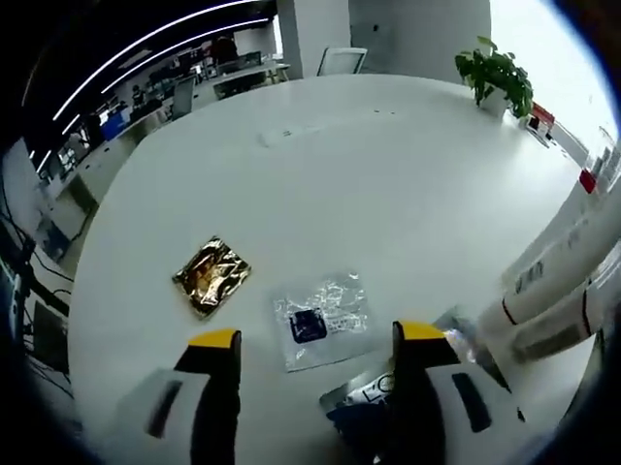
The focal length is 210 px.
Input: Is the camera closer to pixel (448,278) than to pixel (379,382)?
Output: No.
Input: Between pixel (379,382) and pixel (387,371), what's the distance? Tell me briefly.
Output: Approximately 0.009 m.
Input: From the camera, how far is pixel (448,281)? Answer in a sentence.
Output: The camera is 0.136 m from pixel (448,281).
